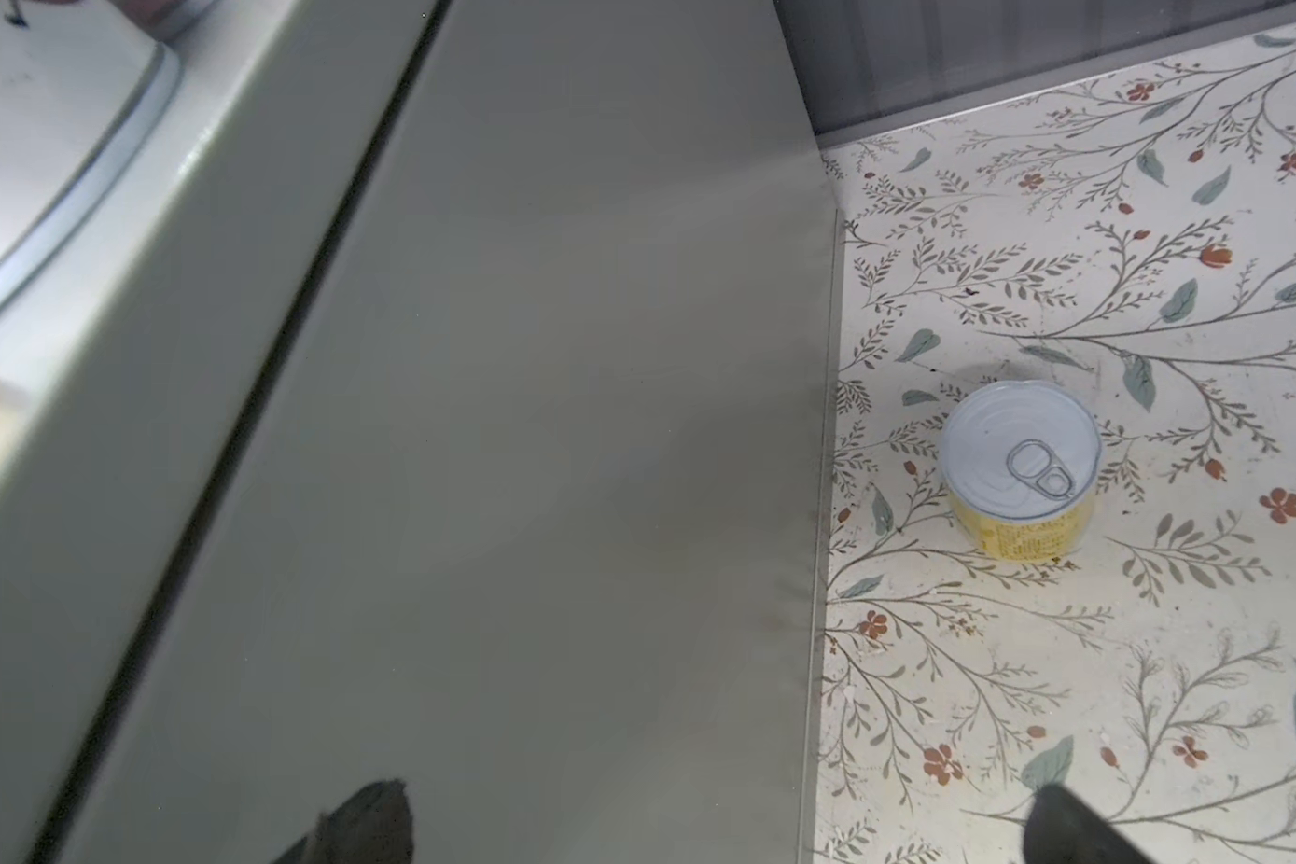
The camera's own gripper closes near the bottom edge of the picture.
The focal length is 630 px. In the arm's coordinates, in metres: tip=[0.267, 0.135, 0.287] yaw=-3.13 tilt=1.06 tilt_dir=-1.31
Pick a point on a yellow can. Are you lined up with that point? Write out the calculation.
Yellow can: at (1020, 469)
Where the gripper would land, going straight down: (935, 848)
Gap right in the picture: about 0.077 m
Gap up in the picture: about 0.152 m
Picture right, in the arm's axes = (cos(yaw), sin(yaw)) = (cos(-3.13), sin(-3.13)) = (-1.000, -0.012)
Picture up, in the arm's axes = (-sin(yaw), cos(yaw)) = (0.012, -1.000)
Move = gap right * picture right + gap up * picture up = 0.077 * (-1.000, -0.012) + 0.152 * (0.012, -1.000) = (-0.075, -0.153) m
New position = tip + move = (0.267, 0.135) + (-0.075, -0.153) = (0.192, -0.018) m
Length of the move = sqrt((-0.075)^2 + (-0.153)^2) = 0.170 m
Lined up (within 0.02 m)? 0.170 >= 0.02, so no
